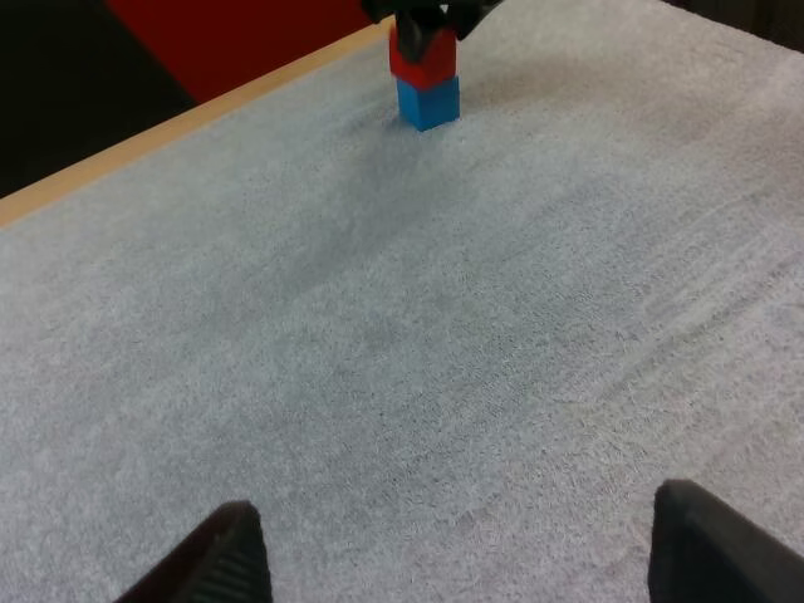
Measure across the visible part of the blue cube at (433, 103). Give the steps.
Real span ≈ 5.3 cm
Endpoints: (399, 105), (459, 103)
Span in the image = √((459 − 399)² + (105 − 103)²) = 60 px
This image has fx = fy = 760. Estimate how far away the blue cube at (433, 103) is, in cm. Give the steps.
Depth = focal length × real span / span in the image = 760 × 5.3 / 60 = 67.1 cm
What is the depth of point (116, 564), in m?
0.409
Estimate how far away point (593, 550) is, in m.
0.388
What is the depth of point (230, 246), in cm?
57.9
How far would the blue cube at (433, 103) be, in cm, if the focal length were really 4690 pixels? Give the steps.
Depth = focal length × real span / span in the image = 4690 × 5.3 / 60 = 414.3 cm
